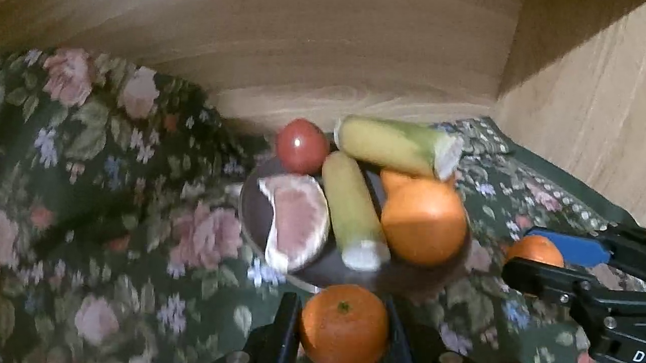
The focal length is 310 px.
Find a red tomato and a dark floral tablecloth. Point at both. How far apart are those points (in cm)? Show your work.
Red tomato: pixel (300, 145), depth ≈ 25.8 cm
Dark floral tablecloth: pixel (93, 210), depth ≈ 18.3 cm
Offset across the image ≈ 16.7 cm
Depth offset = 25.8 − 18.3 = 7.5 cm
Straight-line distance = √(offset across the image² + depth offset²) = √(16.7² + 7.5²) = 18.3 cm
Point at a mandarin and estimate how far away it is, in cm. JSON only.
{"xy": [344, 329], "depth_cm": 9.7}
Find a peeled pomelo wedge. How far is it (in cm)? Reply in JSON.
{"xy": [298, 225], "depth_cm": 20.8}
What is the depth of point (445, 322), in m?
0.20
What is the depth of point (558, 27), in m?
0.30
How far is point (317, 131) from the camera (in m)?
0.27
